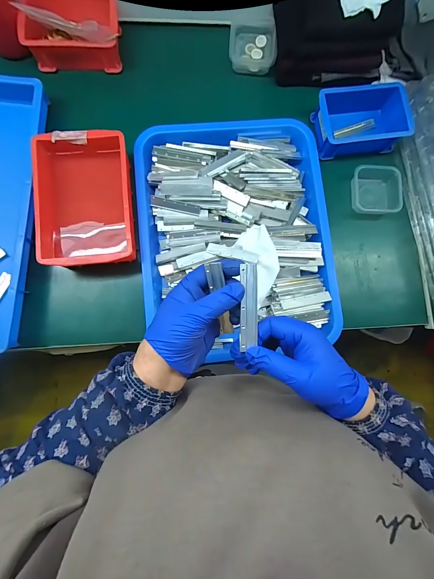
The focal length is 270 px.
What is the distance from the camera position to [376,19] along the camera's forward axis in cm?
41.3

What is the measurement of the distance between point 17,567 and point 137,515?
0.263 ft

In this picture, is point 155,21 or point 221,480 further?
point 155,21

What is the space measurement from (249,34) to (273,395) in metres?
0.604

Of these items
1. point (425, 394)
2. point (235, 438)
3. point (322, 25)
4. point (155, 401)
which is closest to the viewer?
point (235, 438)

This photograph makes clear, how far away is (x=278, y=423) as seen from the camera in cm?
24.3

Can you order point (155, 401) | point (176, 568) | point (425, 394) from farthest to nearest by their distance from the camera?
1. point (425, 394)
2. point (155, 401)
3. point (176, 568)

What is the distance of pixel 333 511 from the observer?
178mm

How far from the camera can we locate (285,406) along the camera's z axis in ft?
0.883

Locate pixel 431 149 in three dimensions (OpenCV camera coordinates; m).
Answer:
(0.343, -0.223, 0.440)

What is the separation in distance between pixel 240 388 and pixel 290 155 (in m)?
0.390

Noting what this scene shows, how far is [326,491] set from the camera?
0.616 ft

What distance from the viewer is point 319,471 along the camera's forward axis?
0.651ft

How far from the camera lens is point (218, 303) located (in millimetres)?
238

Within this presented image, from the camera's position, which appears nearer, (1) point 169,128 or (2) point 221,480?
(2) point 221,480

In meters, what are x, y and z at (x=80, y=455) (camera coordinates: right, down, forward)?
(-0.125, 0.151, 0.248)

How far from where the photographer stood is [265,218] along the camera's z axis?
450mm

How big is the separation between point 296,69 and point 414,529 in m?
0.604

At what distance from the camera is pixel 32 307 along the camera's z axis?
1.439 ft

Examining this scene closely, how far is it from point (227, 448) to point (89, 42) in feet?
2.035

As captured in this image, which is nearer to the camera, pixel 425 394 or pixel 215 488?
pixel 215 488

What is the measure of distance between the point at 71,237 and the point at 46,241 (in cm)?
3.5

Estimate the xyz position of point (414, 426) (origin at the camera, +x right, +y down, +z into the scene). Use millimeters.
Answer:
(189, 131, 260)
